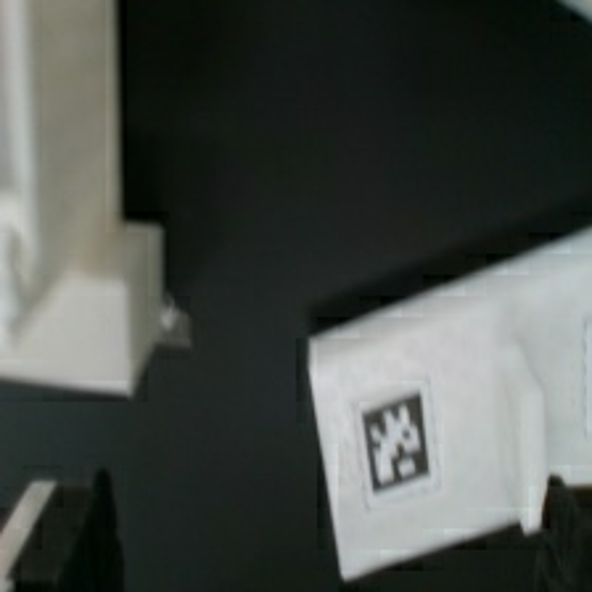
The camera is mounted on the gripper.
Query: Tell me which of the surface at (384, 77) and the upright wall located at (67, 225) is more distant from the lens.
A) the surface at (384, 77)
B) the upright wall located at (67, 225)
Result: A
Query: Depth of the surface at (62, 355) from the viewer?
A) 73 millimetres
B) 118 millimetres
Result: B
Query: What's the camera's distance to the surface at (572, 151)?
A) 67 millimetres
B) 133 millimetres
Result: B
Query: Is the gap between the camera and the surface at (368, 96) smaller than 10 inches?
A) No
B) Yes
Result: B
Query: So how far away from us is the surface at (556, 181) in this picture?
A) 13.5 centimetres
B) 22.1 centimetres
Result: A
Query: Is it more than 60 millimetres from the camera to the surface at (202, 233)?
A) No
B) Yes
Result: B
